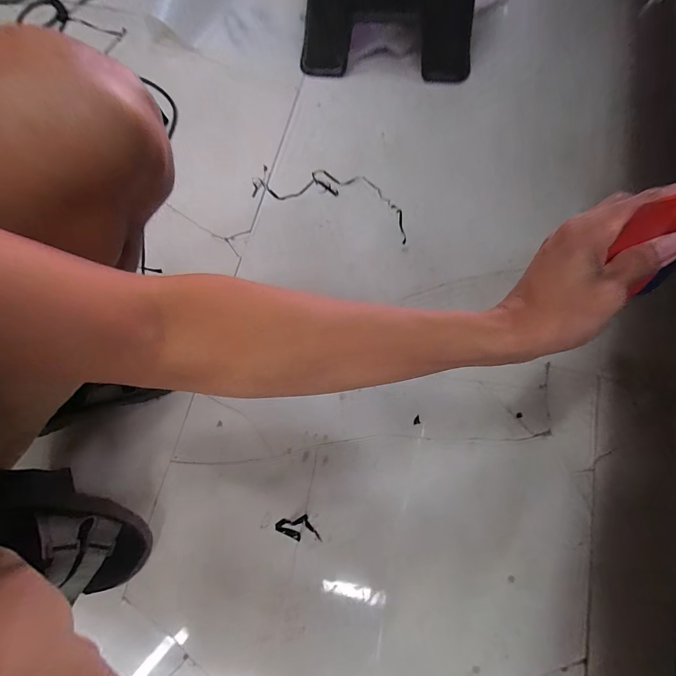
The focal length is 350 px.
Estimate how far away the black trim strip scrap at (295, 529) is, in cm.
49.2
